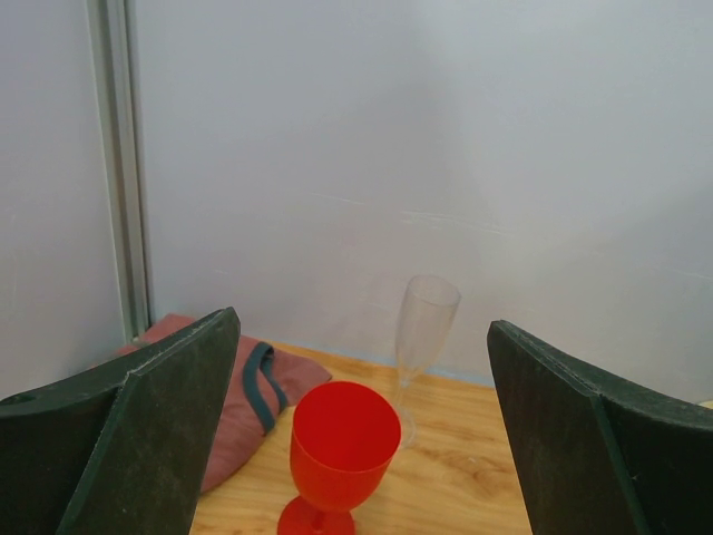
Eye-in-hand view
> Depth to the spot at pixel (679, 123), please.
44.6 centimetres from the camera.
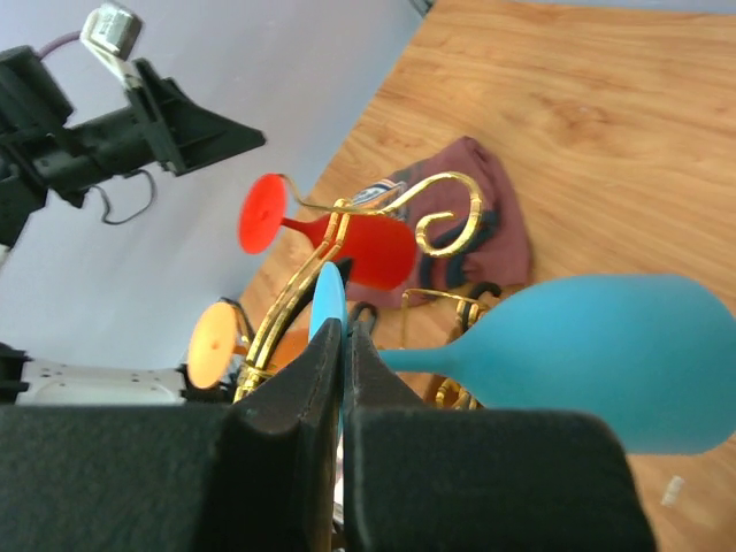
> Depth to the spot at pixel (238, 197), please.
89.0 centimetres from the camera.
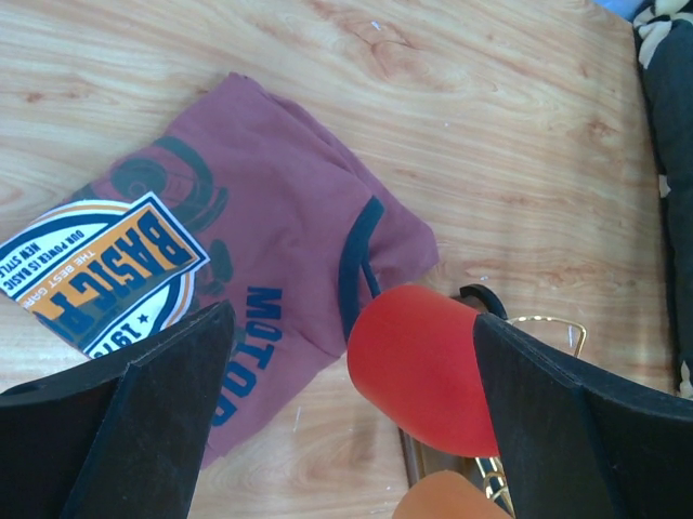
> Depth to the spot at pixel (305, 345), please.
32.7 centimetres from the camera.
